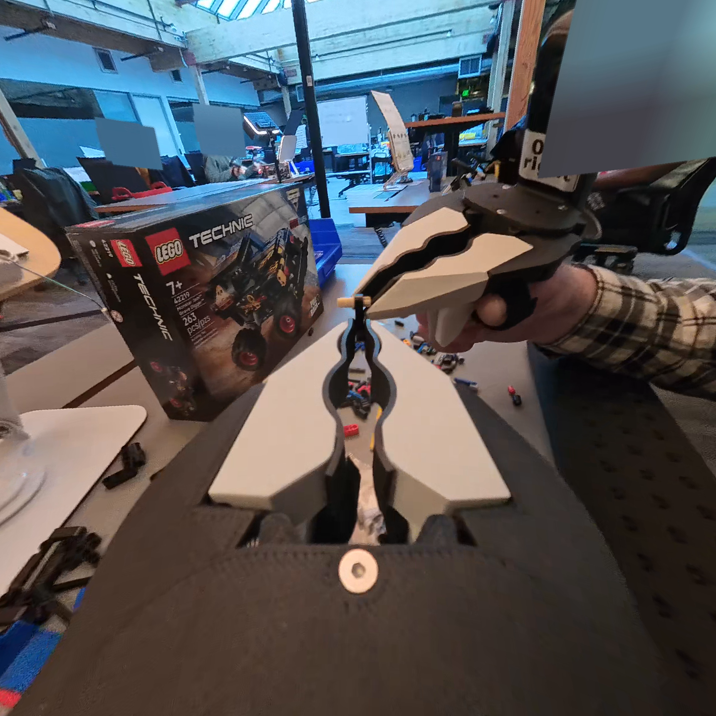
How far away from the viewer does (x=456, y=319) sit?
18.0 centimetres

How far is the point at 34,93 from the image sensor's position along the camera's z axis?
4772mm

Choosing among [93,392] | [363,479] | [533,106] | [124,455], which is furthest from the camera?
[93,392]

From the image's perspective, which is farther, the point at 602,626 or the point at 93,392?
the point at 93,392

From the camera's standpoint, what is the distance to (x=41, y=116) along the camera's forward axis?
4846 mm

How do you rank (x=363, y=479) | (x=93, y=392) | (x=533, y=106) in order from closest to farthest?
(x=533, y=106)
(x=363, y=479)
(x=93, y=392)

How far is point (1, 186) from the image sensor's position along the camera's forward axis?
123.46 inches

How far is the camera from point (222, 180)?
326.7cm

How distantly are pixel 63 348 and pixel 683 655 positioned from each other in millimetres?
716

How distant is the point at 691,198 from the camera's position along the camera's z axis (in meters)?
1.438

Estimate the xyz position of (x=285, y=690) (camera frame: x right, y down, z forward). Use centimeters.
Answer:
(-0.9, 4.1, 3.9)

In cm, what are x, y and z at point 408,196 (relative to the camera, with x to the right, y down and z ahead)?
(28.5, -92.4, 175.5)

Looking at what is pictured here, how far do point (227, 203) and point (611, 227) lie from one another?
6.505 ft

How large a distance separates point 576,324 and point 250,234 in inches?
12.47

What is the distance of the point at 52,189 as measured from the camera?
2741 mm

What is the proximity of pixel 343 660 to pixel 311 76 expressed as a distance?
1673 mm

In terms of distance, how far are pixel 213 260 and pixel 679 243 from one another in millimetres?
2187

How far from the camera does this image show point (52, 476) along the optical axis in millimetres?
279

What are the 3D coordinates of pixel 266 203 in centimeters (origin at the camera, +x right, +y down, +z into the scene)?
(-10.3, -17.3, 34.5)

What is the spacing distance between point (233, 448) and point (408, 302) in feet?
0.339

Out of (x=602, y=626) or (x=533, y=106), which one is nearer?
(x=602, y=626)

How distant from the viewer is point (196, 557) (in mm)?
55

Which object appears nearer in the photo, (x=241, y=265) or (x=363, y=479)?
(x=363, y=479)
